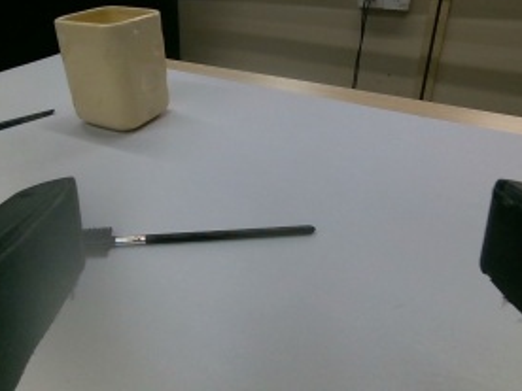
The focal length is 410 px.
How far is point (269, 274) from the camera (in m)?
0.25
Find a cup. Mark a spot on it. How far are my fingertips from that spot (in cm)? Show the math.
Where the fingertips would meet: pixel (275, 187), depth ~ 11.2 cm
Cup: pixel (108, 36), depth ~ 36.9 cm
Forward = object depth - fingertip depth = 36.9 - 11.2 = 25.7 cm
Right of the fingertips ~ -12.9 cm
Down from the fingertips ~ -12.0 cm
Distance = sqrt(forward**2 + right**2 + down**2) = sqrt(25.7**2 + (-12.9)**2 + (-12.0)**2) = 31.2 cm
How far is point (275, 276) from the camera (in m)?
0.25
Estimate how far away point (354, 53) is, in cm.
150.6
